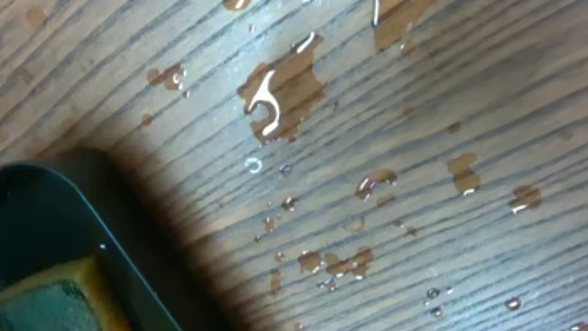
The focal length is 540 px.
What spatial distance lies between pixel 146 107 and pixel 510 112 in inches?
5.81

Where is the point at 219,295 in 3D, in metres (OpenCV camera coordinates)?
(-0.035, 0.061, 0.253)

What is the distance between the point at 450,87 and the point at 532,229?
69mm

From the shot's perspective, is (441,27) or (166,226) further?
(166,226)

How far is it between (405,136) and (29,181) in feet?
0.544

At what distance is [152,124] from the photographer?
0.231 meters

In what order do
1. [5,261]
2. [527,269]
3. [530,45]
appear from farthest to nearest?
[5,261], [527,269], [530,45]

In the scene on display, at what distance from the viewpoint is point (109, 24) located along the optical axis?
22.0 cm

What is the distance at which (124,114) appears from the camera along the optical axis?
23.2cm

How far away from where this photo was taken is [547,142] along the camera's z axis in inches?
8.42

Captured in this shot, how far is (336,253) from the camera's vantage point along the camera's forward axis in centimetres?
23.9

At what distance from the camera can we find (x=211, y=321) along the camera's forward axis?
0.250 meters

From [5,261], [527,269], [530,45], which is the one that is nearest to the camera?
[530,45]

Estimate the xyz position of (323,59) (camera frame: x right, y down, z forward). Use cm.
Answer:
(1.1, -4.2, 21.4)

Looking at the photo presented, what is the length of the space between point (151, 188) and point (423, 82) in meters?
0.125

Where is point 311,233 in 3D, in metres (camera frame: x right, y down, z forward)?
(0.007, 0.029, 0.238)

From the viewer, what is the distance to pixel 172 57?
0.221m

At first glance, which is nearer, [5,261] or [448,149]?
[448,149]

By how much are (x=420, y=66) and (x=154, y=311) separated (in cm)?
16.3

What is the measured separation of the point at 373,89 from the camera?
21.6cm

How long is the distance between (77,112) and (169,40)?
5.4 centimetres

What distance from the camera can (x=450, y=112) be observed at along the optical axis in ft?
0.705

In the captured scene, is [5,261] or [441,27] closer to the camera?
[441,27]
